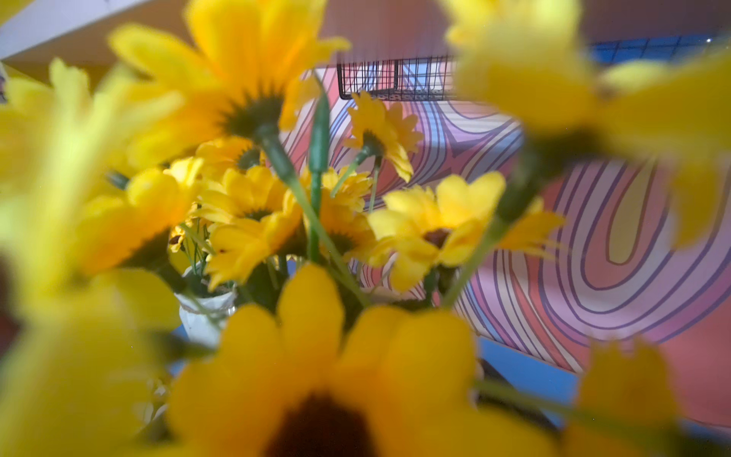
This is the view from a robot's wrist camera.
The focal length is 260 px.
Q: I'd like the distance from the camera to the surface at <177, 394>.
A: Approximately 4.7 centimeters
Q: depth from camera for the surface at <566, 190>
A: Approximately 35.1 centimeters
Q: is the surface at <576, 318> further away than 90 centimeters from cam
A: No
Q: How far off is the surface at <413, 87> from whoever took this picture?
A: Approximately 41.3 centimeters
